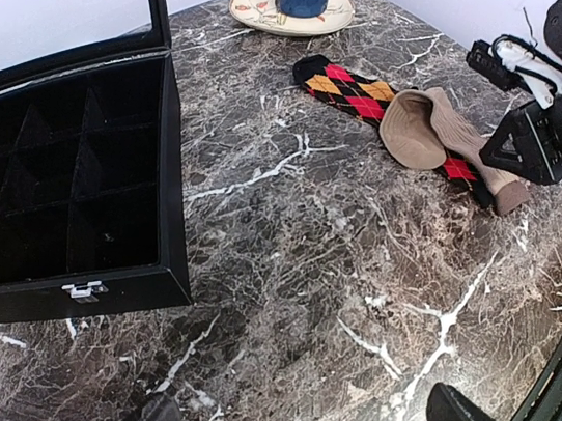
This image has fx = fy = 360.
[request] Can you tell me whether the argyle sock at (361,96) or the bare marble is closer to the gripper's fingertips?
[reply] The bare marble.
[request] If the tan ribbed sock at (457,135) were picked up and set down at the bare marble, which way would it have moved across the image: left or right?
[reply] Left.
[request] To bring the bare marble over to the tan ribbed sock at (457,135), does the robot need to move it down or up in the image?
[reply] Up.
